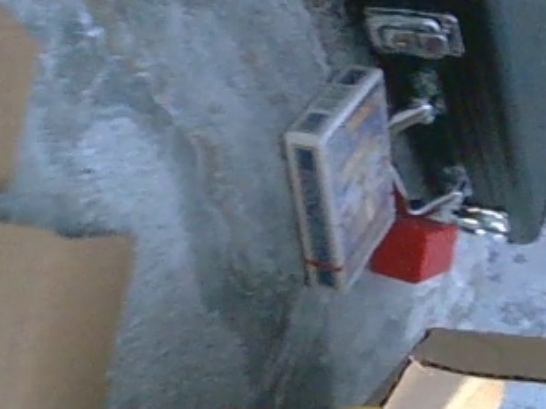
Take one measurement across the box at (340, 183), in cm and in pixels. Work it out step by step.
Physical span ≈ 9.5 cm
Edge pixels: (331, 78), (350, 283)
Span in pixels = √((350 − 331)² + (283 − 78)²) = 206 px
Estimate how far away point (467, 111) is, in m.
0.359
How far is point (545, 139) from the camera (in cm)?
43.4
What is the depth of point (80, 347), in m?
0.212
